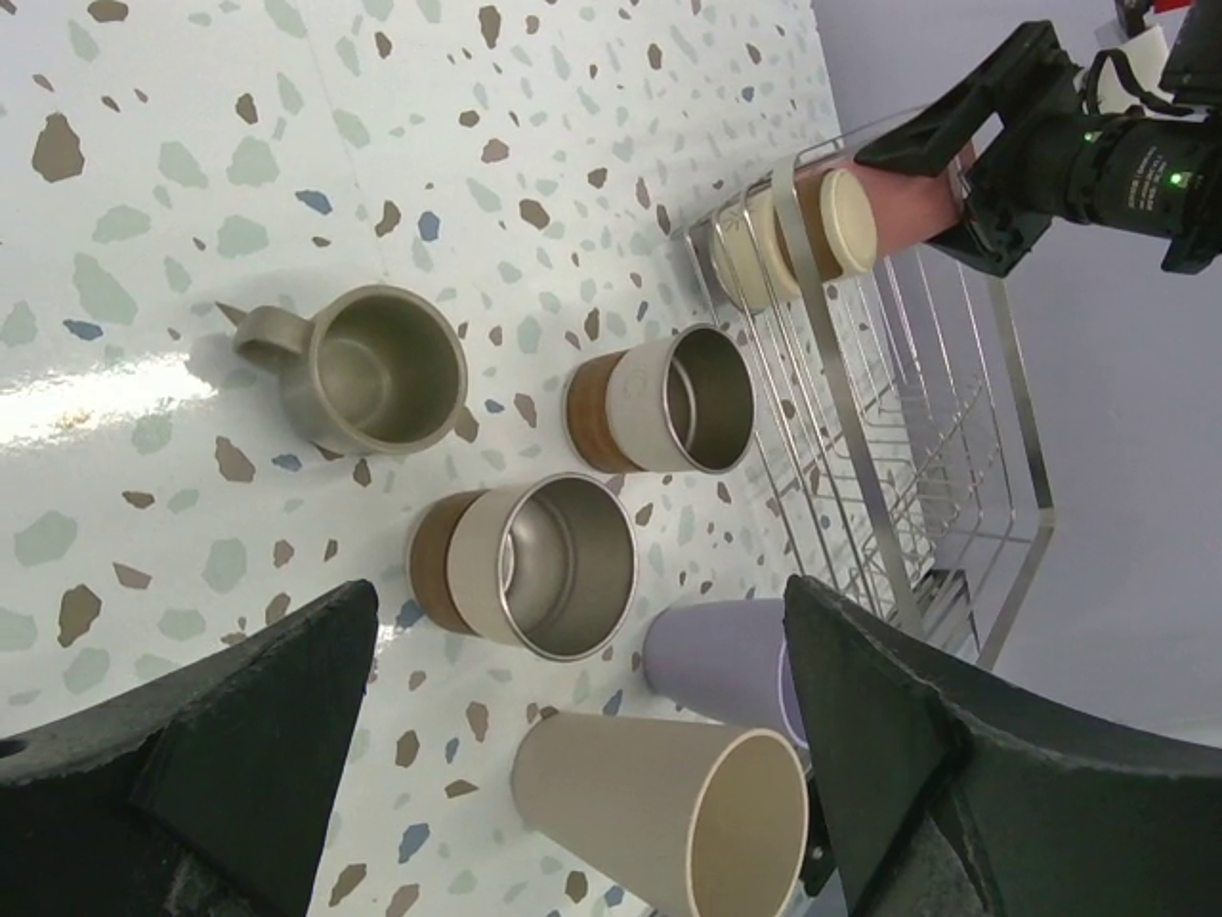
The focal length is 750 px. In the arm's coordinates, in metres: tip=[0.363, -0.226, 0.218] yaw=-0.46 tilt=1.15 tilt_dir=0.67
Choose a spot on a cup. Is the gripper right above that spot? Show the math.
Cup: pixel (690, 812)
Going straight down, the gripper lands at: (242, 572)
Error right in the picture ≈ 0.130 m
Error up in the picture ≈ -0.091 m
Picture right, in the arm's axes = (cos(yaw), sin(yaw)) = (cos(-0.46), sin(-0.46)) = (0.896, -0.444)
Picture up, in the arm's axes = (-sin(yaw), cos(yaw)) = (0.444, 0.896)
Move = error right * picture right + error up * picture up = 0.130 * (0.896, -0.444) + (-0.091) * (0.444, 0.896) = (0.076, -0.139) m
Goal = tip + move = (0.363, -0.226) + (0.076, -0.139) = (0.439, -0.365) m
Length of the move = sqrt(0.076^2 + (-0.139)^2) = 0.158 m
Lined up (within 0.02 m)? 0.158 >= 0.02, so no
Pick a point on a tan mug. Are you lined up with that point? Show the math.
Tan mug: pixel (659, 405)
Going straight down, the gripper lands at: (242, 572)
Error right in the picture ≈ 0.160 m
Error up in the picture ≈ 0.079 m
Picture right, in the arm's axes = (cos(yaw), sin(yaw)) = (cos(-0.46), sin(-0.46)) = (0.896, -0.444)
Picture up, in the arm's axes = (-sin(yaw), cos(yaw)) = (0.444, 0.896)
Move = error right * picture right + error up * picture up = 0.160 * (0.896, -0.444) + 0.079 * (0.444, 0.896) = (0.178, 0.000) m
Goal = tip + move = (0.363, -0.226) + (0.178, 0.000) = (0.541, -0.226) m
Length of the move = sqrt(0.178^2 + 0.000^2) = 0.178 m
Lined up (within 0.02 m)? 0.178 >= 0.02, so no
